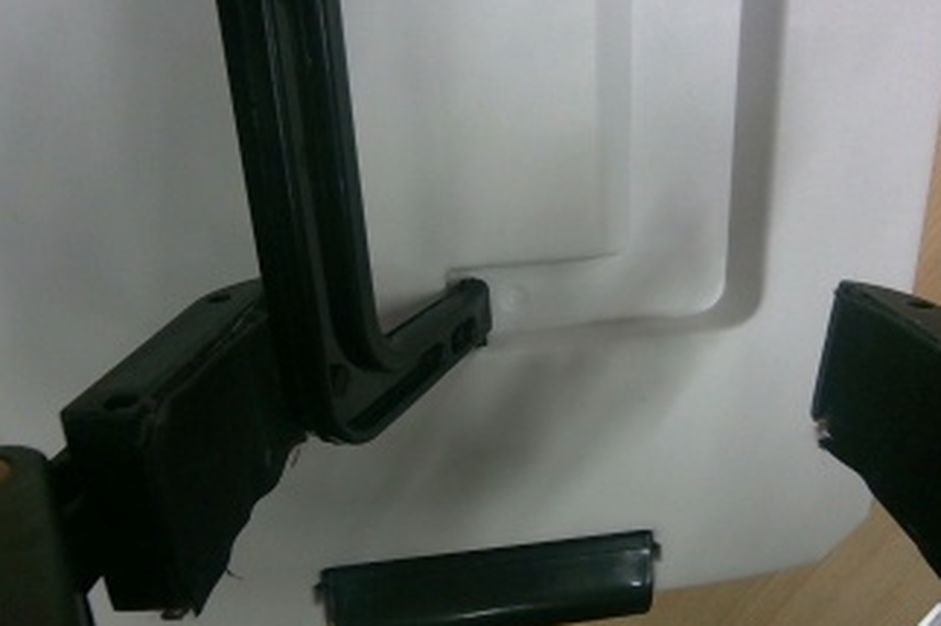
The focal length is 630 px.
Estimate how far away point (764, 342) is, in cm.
12.7
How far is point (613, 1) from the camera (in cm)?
10.8
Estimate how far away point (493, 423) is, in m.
0.127
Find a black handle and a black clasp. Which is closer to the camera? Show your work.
Black handle: pixel (295, 161), depth ~ 6.8 cm
Black clasp: pixel (487, 598), depth ~ 13.4 cm
Comparison: 6.8 < 13.4
Answer: black handle
